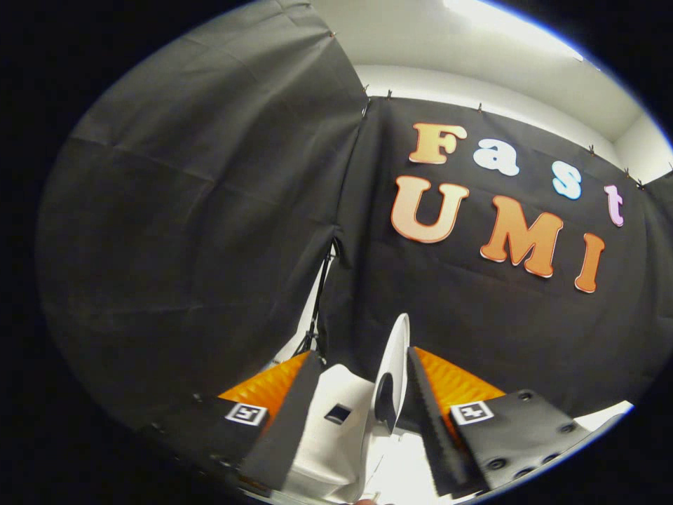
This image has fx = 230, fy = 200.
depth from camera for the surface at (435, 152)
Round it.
103 cm.

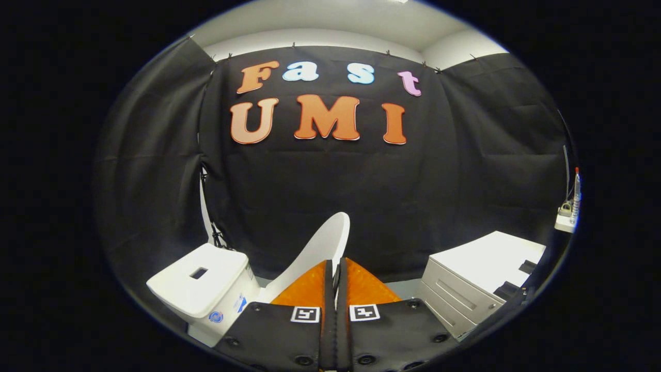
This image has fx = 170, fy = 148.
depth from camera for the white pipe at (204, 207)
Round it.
117 cm.

